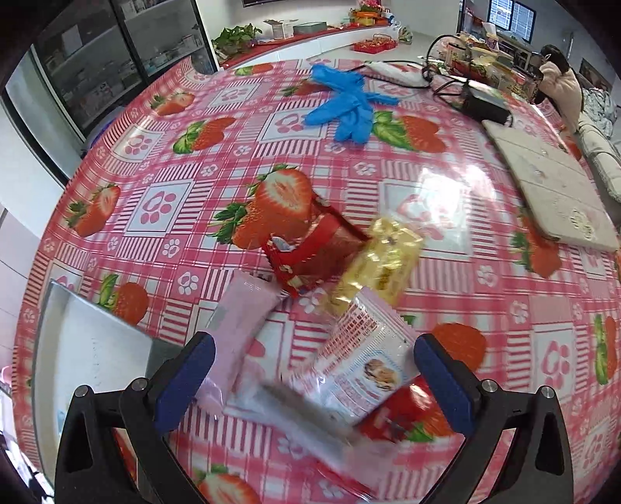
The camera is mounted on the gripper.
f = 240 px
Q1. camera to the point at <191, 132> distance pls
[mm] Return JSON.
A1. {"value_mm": 261}

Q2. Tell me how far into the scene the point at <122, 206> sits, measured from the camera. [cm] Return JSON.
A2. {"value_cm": 21.5}

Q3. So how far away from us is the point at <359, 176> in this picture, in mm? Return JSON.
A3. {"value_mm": 191}

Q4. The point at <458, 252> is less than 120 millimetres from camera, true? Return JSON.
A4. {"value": false}

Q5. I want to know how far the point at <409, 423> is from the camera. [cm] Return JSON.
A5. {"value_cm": 11.1}

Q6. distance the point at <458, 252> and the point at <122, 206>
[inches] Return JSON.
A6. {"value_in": 13.7}

